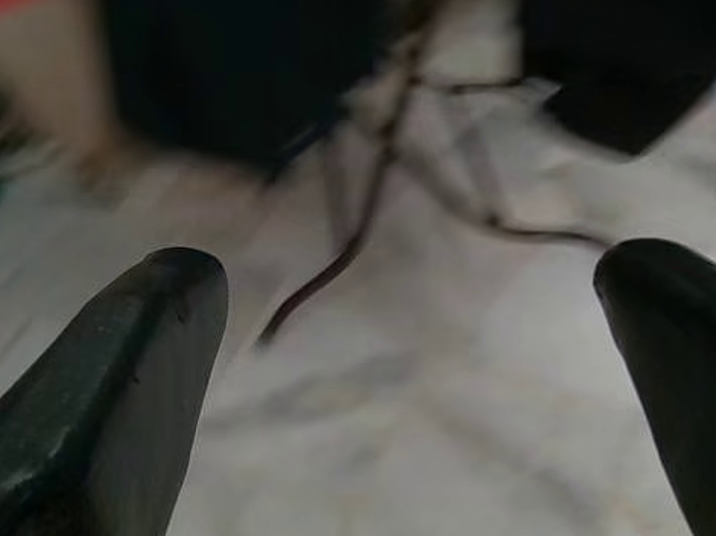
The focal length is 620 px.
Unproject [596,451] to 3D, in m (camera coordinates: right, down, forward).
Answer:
(0.306, 0.236, 0.796)

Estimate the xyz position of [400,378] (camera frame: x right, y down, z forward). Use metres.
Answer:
(0.063, 0.164, 0.926)

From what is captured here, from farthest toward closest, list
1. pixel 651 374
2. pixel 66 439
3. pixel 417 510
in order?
pixel 417 510
pixel 651 374
pixel 66 439

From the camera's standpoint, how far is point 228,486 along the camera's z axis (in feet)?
2.940

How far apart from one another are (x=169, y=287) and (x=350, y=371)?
2.919 ft

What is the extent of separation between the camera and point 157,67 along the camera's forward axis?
39.0 centimetres

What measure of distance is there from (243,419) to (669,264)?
36.39 inches

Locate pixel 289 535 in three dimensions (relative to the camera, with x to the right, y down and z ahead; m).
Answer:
(-0.089, 0.351, 0.833)

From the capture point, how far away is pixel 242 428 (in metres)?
0.948

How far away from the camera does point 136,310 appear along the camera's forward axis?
7.5cm

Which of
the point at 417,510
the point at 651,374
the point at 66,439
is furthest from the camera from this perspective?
the point at 417,510

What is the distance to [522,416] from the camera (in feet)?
2.764

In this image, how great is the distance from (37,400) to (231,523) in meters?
0.878

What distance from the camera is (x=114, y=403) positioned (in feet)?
0.208

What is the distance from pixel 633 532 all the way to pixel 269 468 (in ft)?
1.571

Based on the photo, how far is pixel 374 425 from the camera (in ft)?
2.921

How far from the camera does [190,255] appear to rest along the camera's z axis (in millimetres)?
96

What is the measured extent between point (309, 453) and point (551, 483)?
32.9 centimetres

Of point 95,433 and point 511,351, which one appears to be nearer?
point 95,433

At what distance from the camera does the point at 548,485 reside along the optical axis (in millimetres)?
790

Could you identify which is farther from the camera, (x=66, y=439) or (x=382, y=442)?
(x=382, y=442)

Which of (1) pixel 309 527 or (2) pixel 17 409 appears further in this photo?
(1) pixel 309 527

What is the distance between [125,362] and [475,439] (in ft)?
2.706
